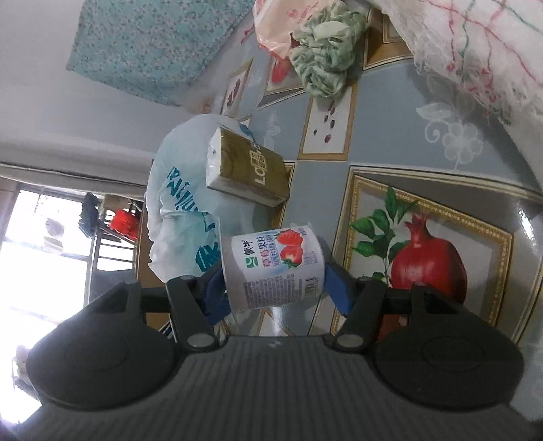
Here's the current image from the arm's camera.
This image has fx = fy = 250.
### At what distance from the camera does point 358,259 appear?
Roughly 5.5 inches.

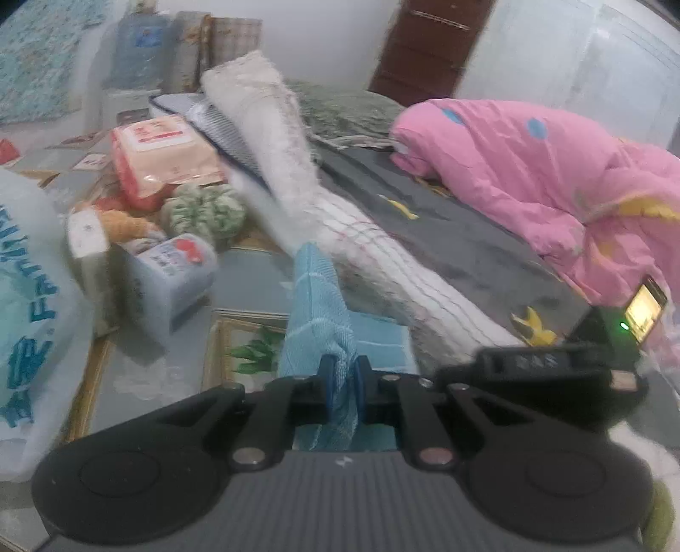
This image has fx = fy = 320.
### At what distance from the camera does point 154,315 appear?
Roughly 7.3 inches.

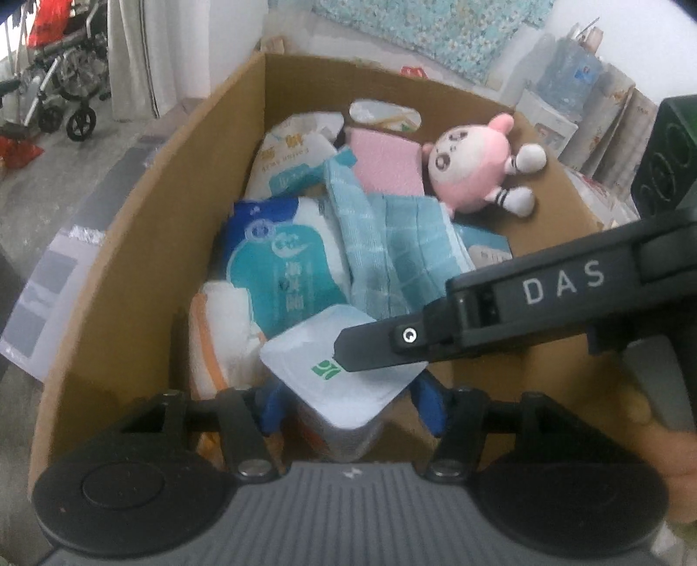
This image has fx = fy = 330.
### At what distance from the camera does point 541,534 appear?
Roughly 1.4 inches.

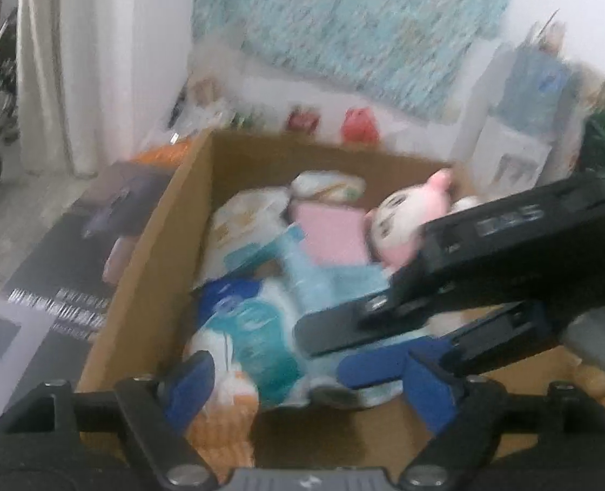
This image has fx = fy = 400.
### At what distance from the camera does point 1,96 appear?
Roughly 51.3 inches.

